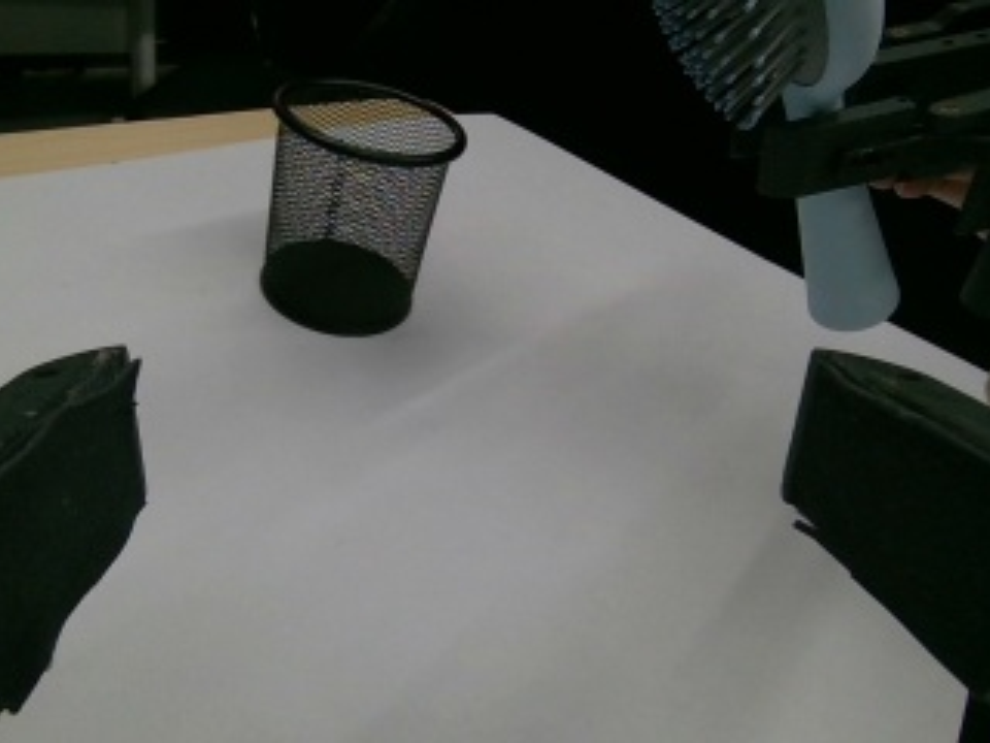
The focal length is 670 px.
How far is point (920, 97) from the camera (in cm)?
21.7
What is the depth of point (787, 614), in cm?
27.2
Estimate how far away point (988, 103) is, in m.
0.186
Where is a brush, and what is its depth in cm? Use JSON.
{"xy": [768, 54], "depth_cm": 17.1}
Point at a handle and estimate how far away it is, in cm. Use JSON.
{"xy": [852, 280], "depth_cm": 23.8}
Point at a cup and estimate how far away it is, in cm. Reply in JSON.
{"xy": [378, 187], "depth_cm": 29.0}
